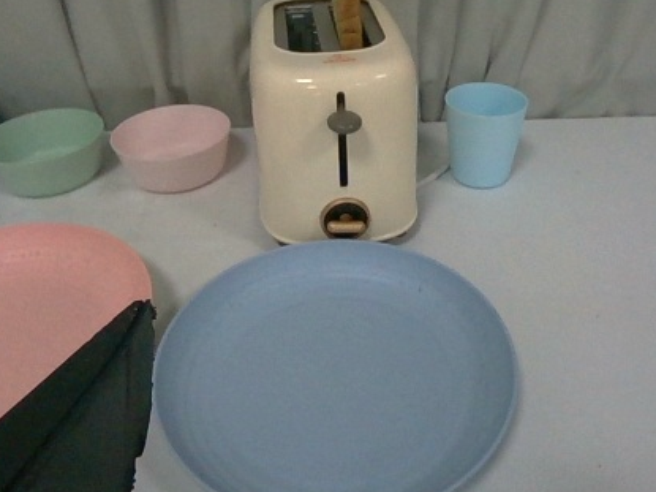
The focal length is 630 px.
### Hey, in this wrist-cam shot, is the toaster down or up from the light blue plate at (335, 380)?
up

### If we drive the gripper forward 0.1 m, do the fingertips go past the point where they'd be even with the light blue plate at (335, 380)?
no

